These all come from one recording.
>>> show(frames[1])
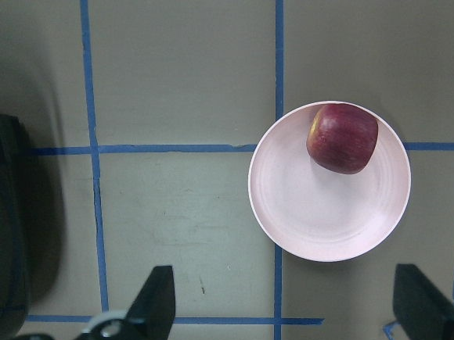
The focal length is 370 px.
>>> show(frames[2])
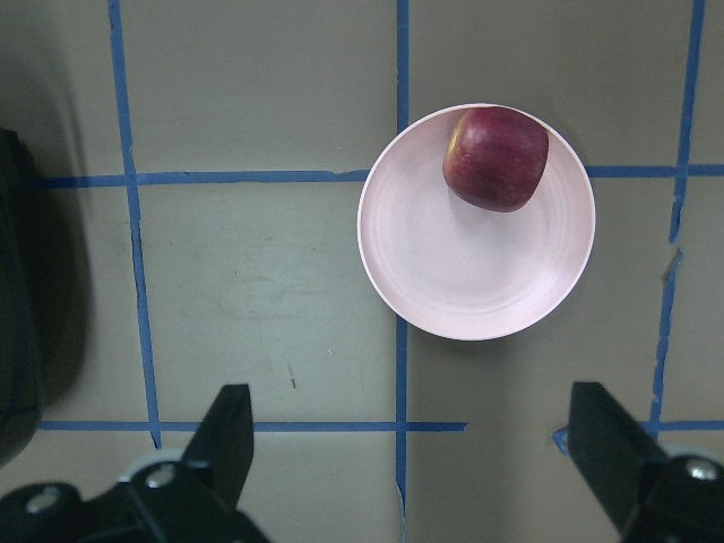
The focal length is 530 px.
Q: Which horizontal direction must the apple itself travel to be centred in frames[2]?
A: left
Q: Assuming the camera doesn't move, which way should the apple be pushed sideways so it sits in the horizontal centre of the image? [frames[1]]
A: left
